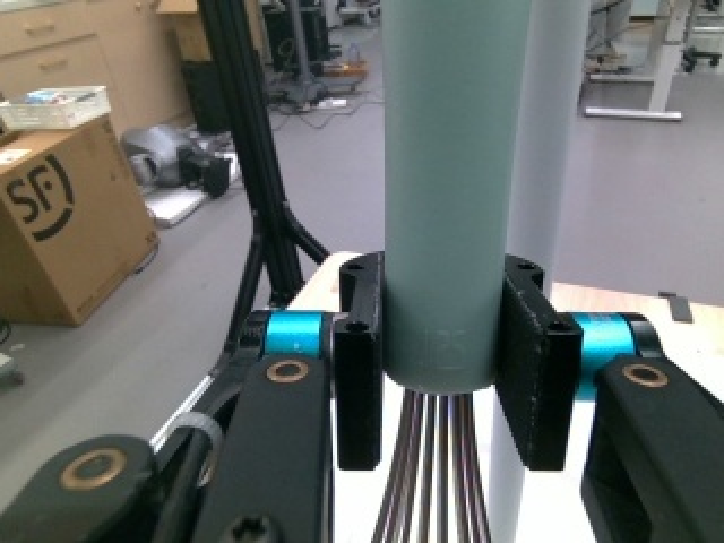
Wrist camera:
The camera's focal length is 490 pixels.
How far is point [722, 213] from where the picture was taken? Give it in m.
About 1.81 m
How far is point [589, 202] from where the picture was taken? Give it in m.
About 1.97 m
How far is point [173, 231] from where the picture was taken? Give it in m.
About 2.08 m
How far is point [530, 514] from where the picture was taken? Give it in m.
About 0.36 m
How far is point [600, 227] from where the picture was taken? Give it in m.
About 1.81 m
